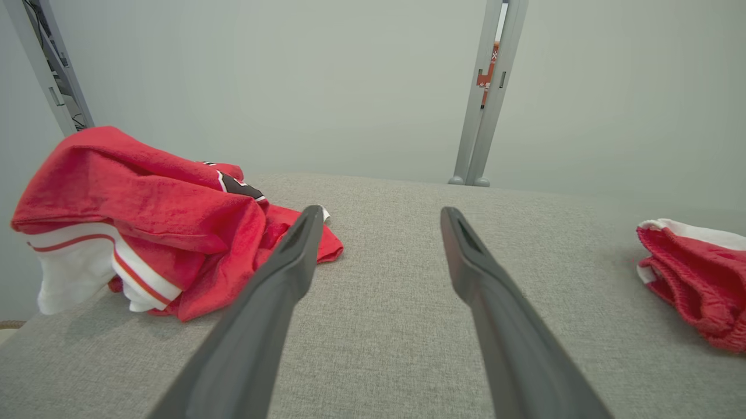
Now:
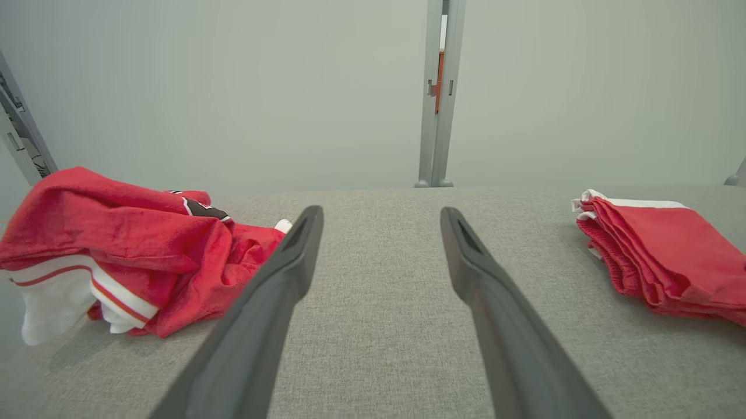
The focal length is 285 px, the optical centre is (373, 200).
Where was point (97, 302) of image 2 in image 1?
[117, 276]
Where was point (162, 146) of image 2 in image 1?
[197, 114]
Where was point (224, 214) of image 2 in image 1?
[259, 193]
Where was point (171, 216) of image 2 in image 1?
[204, 190]
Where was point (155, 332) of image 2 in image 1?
[177, 315]
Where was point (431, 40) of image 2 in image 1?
[487, 30]
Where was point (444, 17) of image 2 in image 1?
[504, 7]
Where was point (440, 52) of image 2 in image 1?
[495, 44]
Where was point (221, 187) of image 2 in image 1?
[251, 162]
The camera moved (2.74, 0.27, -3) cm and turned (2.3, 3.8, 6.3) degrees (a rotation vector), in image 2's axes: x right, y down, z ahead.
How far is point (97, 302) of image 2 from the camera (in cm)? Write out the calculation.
Same point in image 1: (117, 276)
Lens distortion: too large to triangulate
Depth by eye ~ 23.9 cm
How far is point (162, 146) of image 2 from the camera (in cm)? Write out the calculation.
Same point in image 1: (197, 114)
Lens distortion: small
With the camera's turn undone = (197, 114) rotated by (-2.3, -3.8, -6.3) degrees = (164, 144)
Shift in x = 164 - 162 = 2 px, too small to triangulate
Depth by eye ~ 70.3 cm
